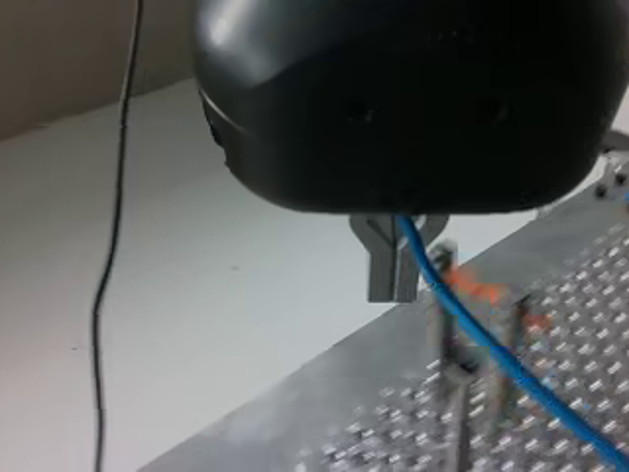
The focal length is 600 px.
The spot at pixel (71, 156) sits two hundred eleven centimetres from the camera.
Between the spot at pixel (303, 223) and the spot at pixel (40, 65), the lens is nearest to the spot at pixel (303, 223).
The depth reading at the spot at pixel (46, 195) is one hundred ninety-two centimetres.
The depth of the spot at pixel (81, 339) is one hundred thirty-eight centimetres.
